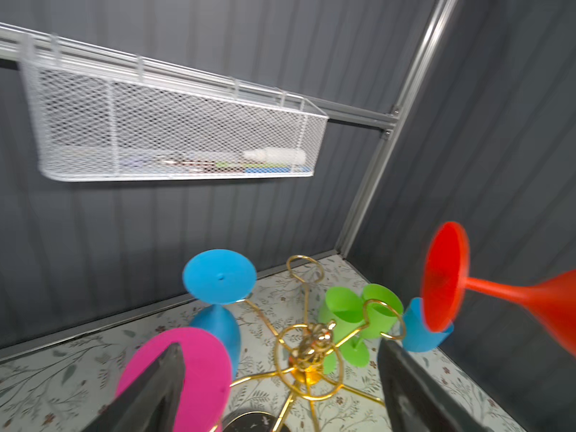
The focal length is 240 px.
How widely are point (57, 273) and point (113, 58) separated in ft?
1.173

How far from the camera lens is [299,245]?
0.812 m

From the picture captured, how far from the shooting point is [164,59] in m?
0.354

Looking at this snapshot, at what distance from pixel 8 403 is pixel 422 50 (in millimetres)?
1079

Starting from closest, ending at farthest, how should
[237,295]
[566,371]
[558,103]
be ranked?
[237,295] → [558,103] → [566,371]

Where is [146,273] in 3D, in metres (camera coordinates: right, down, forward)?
(-0.313, 0.119, 0.523)

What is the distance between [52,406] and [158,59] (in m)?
0.524

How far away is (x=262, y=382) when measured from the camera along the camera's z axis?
475 mm

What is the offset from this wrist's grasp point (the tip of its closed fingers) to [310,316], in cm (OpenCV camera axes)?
(6.2, 19.8, 54.3)

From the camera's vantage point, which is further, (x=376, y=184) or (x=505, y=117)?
(x=376, y=184)

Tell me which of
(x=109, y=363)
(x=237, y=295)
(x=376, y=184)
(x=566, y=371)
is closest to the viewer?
(x=237, y=295)

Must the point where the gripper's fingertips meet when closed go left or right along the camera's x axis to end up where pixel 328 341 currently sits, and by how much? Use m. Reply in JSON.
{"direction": "right", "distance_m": 0.038}

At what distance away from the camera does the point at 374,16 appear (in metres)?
0.526

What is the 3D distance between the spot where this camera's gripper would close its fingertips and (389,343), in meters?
0.041

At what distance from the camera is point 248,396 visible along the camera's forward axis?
1.473ft

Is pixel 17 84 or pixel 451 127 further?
pixel 451 127

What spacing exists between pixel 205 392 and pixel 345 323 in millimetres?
322

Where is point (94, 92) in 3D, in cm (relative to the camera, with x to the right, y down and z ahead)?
(-19.3, -11.5, 23.5)

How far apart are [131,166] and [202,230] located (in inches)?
10.90

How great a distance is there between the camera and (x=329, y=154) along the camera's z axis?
2.202ft

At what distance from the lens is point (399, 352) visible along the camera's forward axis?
0.278ft

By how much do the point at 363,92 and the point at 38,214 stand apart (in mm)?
698

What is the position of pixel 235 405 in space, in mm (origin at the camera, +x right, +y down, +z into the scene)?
(-94, 319, 432)

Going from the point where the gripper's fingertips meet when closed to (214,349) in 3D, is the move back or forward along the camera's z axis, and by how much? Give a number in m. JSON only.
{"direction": "forward", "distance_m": 0.098}

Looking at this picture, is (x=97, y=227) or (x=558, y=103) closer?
(x=97, y=227)

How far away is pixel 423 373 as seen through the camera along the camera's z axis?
0.076 meters

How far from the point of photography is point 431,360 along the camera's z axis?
62.1 cm
